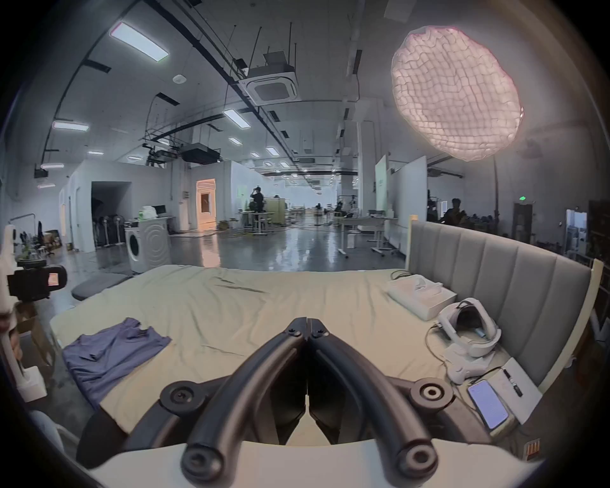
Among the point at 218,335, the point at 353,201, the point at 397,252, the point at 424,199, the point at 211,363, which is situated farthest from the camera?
the point at 353,201

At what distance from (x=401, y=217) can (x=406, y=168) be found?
1.020 meters

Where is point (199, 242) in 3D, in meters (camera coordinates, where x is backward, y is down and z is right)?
(-4.826, -0.052, -3.154)

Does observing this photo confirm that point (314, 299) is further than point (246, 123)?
No

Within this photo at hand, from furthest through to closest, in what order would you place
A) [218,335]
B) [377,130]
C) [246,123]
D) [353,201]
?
[353,201], [377,130], [246,123], [218,335]

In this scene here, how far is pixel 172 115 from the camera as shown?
13.350 ft

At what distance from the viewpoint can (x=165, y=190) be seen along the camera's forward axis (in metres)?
6.156

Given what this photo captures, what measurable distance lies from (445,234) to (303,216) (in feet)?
21.560

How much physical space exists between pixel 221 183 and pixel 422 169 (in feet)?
23.148

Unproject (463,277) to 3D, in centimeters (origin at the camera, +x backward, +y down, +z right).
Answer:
(-57.8, 14.2, 68.3)

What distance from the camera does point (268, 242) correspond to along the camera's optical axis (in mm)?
4713

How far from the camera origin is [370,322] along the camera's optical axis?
61.6 centimetres

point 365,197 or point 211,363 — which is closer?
point 211,363

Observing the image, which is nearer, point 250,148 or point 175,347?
point 175,347

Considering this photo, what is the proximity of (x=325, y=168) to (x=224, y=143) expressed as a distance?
4610mm

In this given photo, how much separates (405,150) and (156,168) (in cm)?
1021.5

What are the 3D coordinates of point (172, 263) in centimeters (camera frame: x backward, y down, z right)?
(-283.0, 35.8, -250.6)

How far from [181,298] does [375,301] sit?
0.941 meters

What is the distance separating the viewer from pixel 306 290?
2.988 feet

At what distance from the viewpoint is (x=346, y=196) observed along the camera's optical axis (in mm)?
7117

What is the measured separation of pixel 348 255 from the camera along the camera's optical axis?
3.454 m

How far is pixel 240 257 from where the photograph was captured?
11.147 feet

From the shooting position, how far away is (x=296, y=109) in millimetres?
5795
